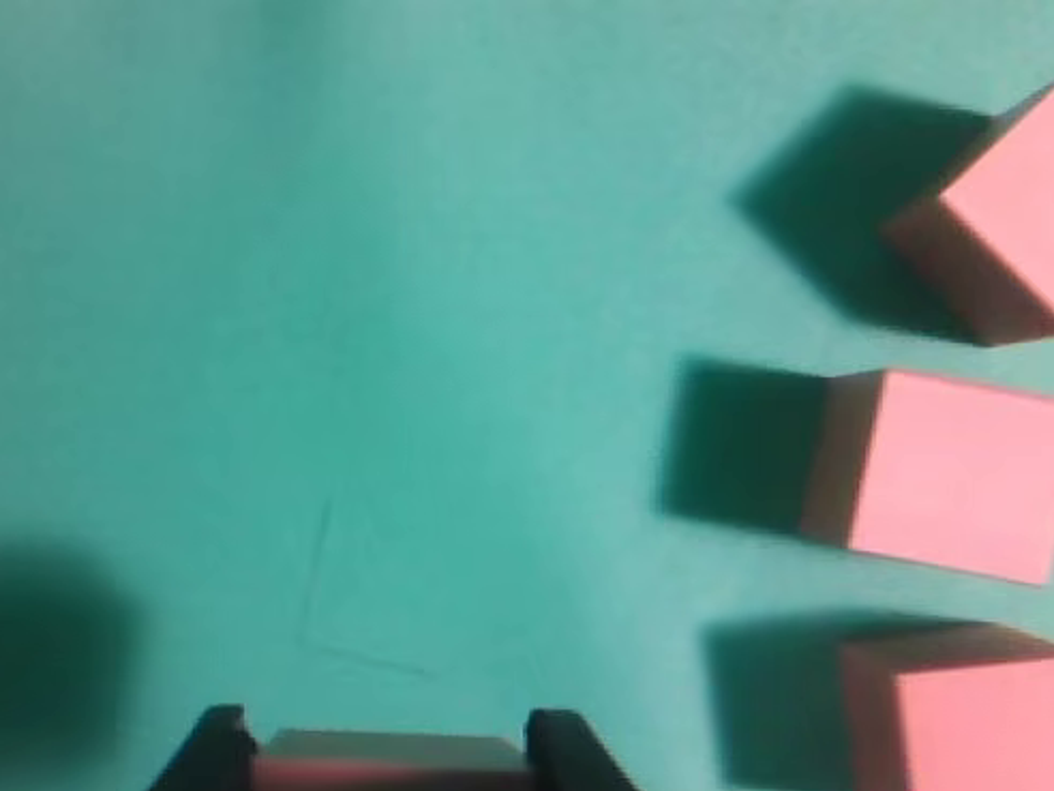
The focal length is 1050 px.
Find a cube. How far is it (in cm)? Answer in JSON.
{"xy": [939, 470], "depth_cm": 17.8}
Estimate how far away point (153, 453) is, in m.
0.22
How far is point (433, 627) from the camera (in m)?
0.21
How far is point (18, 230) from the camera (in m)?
0.22
